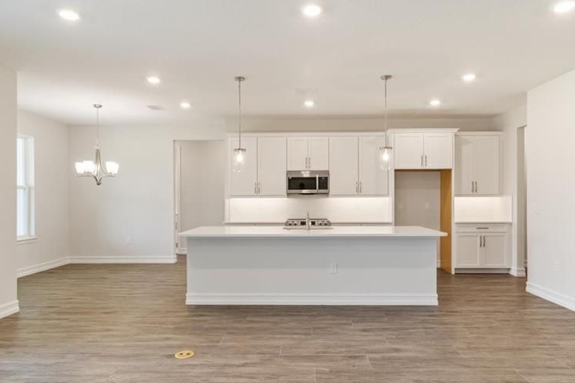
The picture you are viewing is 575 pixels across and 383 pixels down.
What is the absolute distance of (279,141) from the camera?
7.40m

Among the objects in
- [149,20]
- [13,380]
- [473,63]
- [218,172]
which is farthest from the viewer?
[218,172]

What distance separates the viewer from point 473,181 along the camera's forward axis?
7.16 metres

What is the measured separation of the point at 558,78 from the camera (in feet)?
16.3

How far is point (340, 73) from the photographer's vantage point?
4828 mm

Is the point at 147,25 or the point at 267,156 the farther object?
the point at 267,156

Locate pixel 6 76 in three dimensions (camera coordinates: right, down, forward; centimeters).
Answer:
(-318, -130, 473)

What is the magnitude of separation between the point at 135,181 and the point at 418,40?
252 inches

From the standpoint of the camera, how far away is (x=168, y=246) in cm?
831

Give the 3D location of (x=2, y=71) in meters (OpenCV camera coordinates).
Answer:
(-3.18, -1.33, 4.67)

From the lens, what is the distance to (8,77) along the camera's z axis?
477 cm

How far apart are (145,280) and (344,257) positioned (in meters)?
3.49

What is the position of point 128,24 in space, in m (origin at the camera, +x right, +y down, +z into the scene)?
(-1.34, -1.41, 3.52)

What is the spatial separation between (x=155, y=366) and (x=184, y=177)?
7007 mm

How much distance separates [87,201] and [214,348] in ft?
20.0

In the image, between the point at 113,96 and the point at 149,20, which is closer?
the point at 149,20

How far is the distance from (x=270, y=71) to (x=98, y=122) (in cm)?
470

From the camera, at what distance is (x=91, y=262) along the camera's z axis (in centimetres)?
832

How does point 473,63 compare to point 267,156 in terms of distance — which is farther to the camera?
point 267,156

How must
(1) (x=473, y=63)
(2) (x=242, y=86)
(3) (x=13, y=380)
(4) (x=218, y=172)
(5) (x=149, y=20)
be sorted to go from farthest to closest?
(4) (x=218, y=172)
(2) (x=242, y=86)
(1) (x=473, y=63)
(5) (x=149, y=20)
(3) (x=13, y=380)

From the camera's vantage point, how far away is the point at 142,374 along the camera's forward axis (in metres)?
2.96

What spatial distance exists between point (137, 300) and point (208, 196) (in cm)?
461

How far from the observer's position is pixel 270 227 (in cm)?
629
